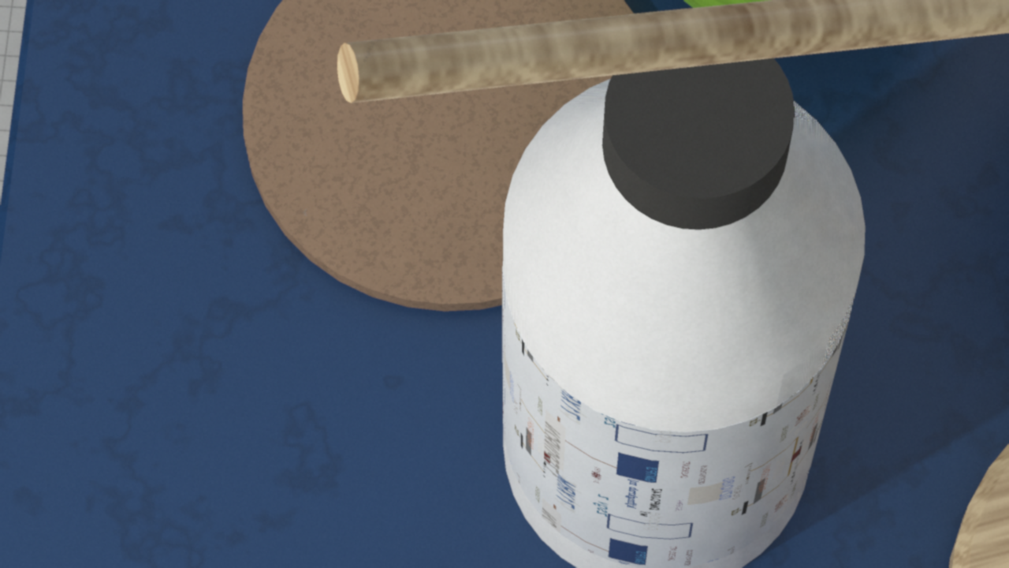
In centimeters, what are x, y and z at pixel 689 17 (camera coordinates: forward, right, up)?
(35.3, 1.9, 2.7)

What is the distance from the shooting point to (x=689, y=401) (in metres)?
0.579

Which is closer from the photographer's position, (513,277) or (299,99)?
(513,277)

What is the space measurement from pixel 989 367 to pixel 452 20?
13.3cm

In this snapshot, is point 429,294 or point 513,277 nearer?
point 513,277

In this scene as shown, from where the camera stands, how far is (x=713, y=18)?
35.4cm

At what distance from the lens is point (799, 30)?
1.172 ft

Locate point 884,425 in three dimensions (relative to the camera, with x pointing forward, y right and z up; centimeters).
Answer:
(69.6, 7.7, -2.9)

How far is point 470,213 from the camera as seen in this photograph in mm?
708

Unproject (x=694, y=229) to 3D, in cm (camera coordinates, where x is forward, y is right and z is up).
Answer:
(55.5, 3.0, 0.9)

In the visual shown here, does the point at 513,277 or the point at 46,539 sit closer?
the point at 513,277

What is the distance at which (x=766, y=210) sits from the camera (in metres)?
0.559

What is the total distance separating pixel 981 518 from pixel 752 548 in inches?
1.77

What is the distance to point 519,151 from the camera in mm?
713

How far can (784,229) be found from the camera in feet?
1.851

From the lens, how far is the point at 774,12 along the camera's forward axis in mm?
357

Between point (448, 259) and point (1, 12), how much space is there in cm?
107.5

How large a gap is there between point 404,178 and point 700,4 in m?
0.071

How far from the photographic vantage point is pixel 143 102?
2.368 ft

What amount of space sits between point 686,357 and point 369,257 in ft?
0.478

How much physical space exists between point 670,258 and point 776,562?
0.466 feet
